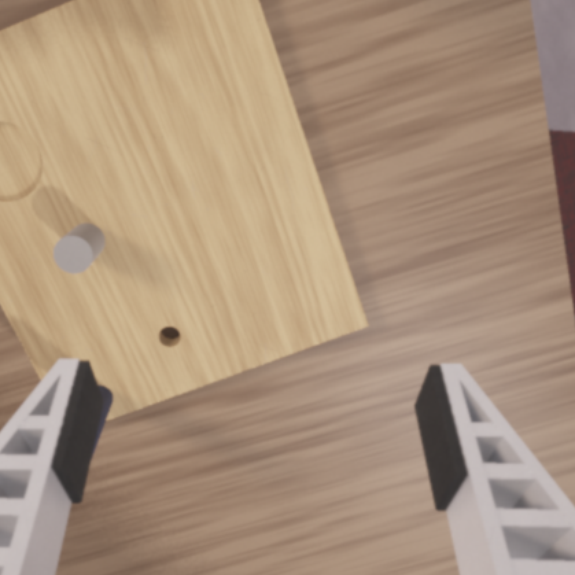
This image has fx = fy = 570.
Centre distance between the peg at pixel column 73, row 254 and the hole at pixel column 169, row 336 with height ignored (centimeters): 5.4
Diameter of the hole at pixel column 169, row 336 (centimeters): 1.0
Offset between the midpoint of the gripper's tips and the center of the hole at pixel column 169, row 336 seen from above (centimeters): 5.1
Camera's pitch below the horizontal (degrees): 71
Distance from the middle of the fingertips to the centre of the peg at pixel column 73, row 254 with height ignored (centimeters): 6.3
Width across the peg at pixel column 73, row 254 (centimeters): 1.5
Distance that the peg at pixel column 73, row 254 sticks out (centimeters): 2.4
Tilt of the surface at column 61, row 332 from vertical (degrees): 90
